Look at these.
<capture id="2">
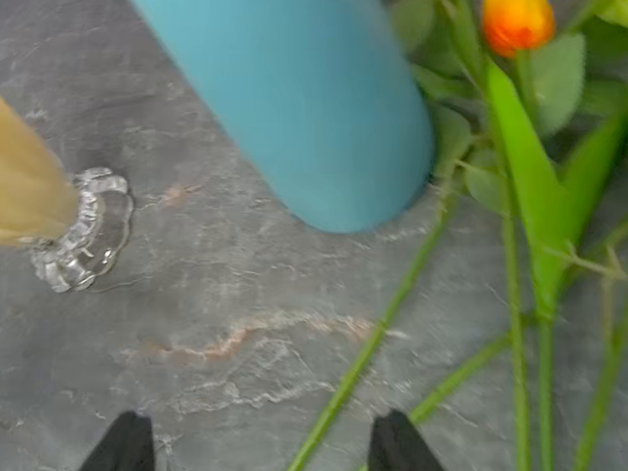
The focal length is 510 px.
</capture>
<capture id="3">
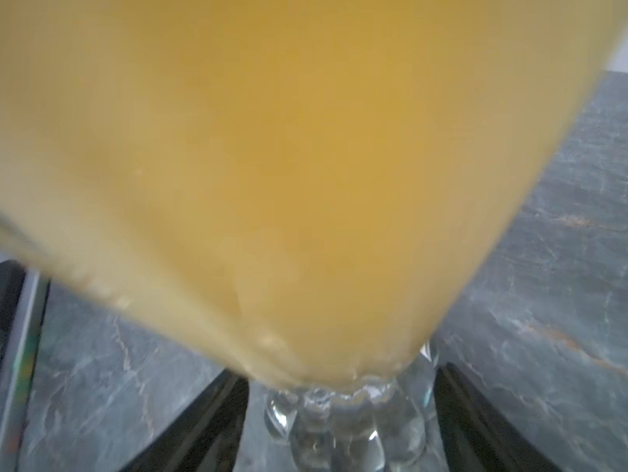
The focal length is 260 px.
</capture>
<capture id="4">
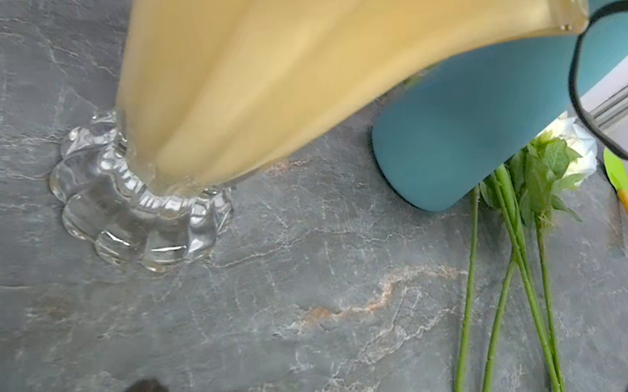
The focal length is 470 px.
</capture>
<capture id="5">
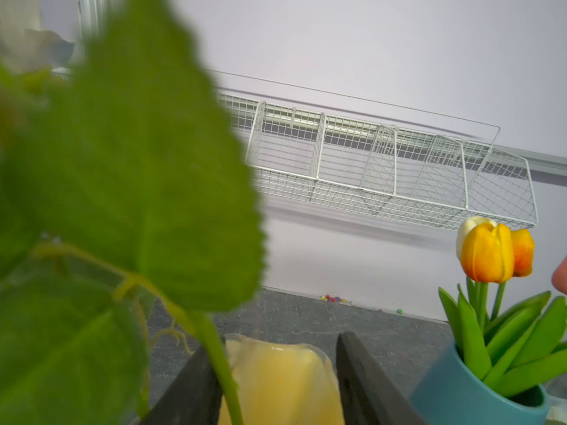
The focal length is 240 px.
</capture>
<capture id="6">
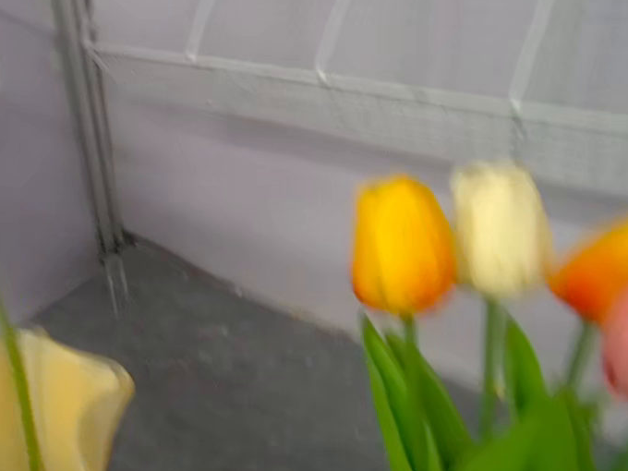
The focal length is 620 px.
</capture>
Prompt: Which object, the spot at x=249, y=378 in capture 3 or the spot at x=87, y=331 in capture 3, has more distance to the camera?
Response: spot at x=87, y=331 in capture 3

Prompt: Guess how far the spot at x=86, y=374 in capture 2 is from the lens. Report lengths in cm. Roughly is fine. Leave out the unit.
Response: 34

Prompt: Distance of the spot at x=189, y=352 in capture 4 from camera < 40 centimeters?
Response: Yes.

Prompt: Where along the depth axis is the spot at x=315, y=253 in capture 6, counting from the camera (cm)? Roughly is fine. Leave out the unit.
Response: 70

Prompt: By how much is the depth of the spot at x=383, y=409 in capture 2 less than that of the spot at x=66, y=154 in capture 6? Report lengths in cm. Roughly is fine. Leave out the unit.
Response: 45

